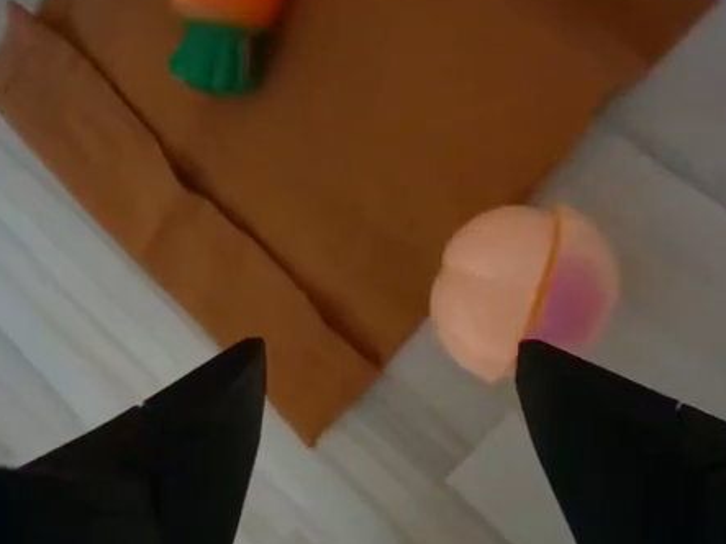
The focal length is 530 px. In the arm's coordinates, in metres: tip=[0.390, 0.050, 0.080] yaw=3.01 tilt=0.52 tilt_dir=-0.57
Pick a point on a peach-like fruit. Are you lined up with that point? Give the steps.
Peach-like fruit: at (521, 290)
Going straight down, the gripper lands at: (459, 324)
Gap right in the picture ≈ 0.017 m
Gap up in the picture ≈ 0.011 m
Picture right, in the arm's axes = (cos(yaw), sin(yaw)) = (cos(3.01), sin(3.01)) = (-0.991, 0.131)
Picture up, in the arm's axes = (-sin(yaw), cos(yaw)) = (-0.131, -0.991)
Move = gap right × picture right + gap up × picture up = 0.017 × (-0.991, 0.131) + 0.011 × (-0.131, -0.991) = (-0.018, -0.009) m
New position = tip + move = (0.390, 0.050) + (-0.018, -0.009) = (0.372, 0.041) m
Length of the move = √((-0.018)² + (-0.009)²) = 0.02012 m
Lined up (within 0.02 m)? 0.02012 ≥ 0.02, so no
